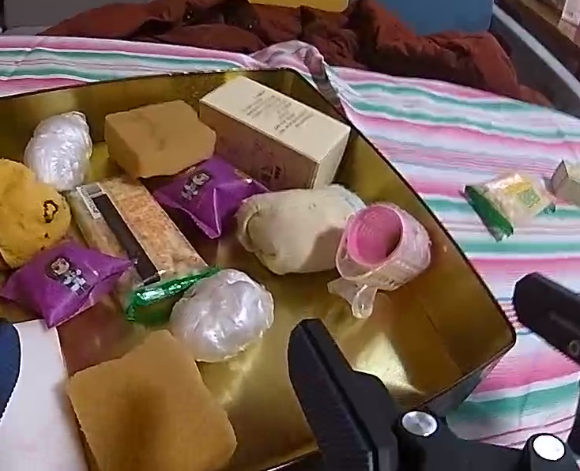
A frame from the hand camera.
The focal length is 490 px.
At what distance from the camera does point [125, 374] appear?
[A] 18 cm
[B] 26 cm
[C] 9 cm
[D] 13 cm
[A] 18 cm
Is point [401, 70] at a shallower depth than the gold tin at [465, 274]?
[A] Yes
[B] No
[B] No
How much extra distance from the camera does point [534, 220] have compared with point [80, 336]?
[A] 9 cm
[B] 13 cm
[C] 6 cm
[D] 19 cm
[D] 19 cm
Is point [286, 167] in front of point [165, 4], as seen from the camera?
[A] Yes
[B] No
[A] Yes
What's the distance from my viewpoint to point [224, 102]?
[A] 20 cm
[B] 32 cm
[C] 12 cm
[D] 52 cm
[B] 32 cm
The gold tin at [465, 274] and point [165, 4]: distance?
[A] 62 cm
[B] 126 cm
[A] 62 cm
